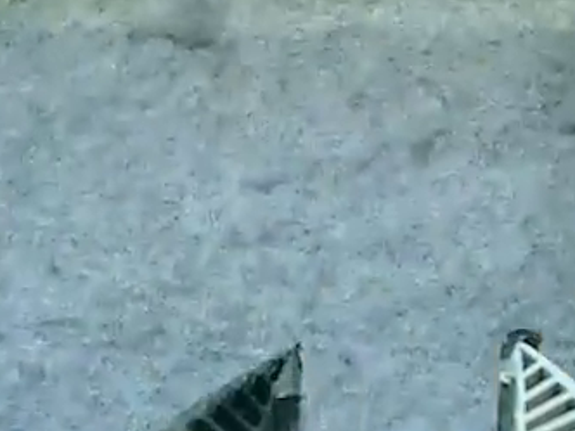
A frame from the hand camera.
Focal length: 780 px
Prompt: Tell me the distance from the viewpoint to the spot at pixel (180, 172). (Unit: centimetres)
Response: Its depth is about 25.7 centimetres.

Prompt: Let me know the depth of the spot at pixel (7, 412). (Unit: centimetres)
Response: Roughly 22.1 centimetres from the viewpoint.

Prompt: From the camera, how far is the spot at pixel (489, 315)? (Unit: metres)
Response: 0.220 metres or so.

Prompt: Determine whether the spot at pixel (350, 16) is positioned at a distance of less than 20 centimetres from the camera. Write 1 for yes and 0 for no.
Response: 0

